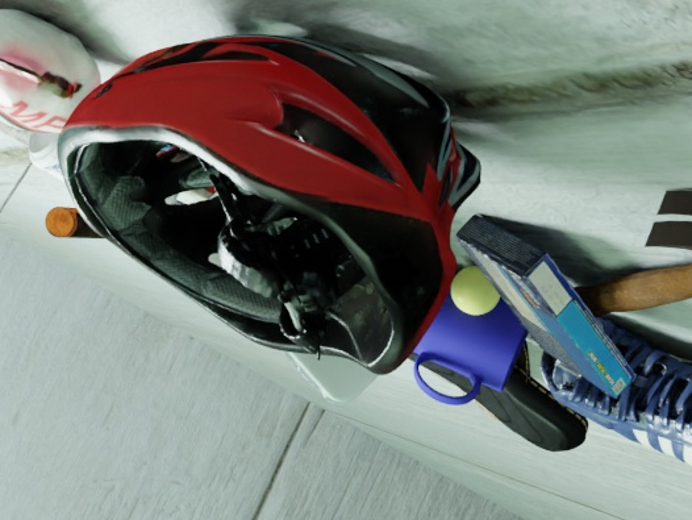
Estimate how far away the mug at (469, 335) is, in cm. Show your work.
Endpoints: (491, 282), (429, 397)
True size ≈ 11.1 cm
Size in pixels = √((491 − 429)² + (397 − 282)²) = 131 px
Focal length ≈ 1210 px
Depth = focal length × true size / size in pixels = 1210 × 11.1 / 131 = 102.5 cm
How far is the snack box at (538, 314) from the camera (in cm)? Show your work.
Endpoints: (476, 215), (618, 397)
True size ≈ 16.5 cm
Size in pixels = √((618 − 476)² + (397 − 215)²) = 231 px
Depth = focal length × true size / size in pixels = 1210 × 16.5 / 231 = 86.4 cm
